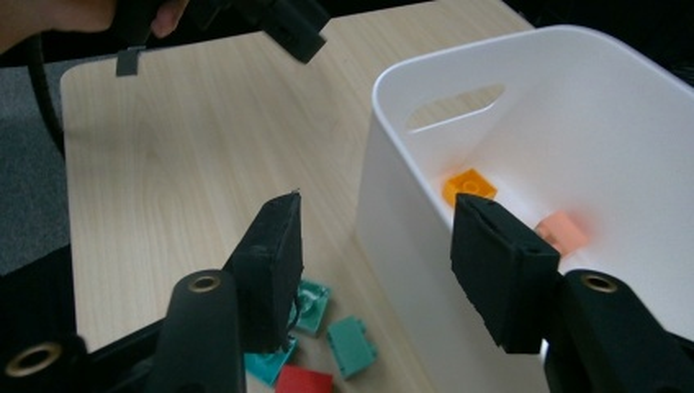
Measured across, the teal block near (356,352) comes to 20 mm.
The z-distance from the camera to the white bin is 263 mm.
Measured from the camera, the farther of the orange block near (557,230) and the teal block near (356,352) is the orange block.
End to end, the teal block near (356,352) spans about 32 mm.
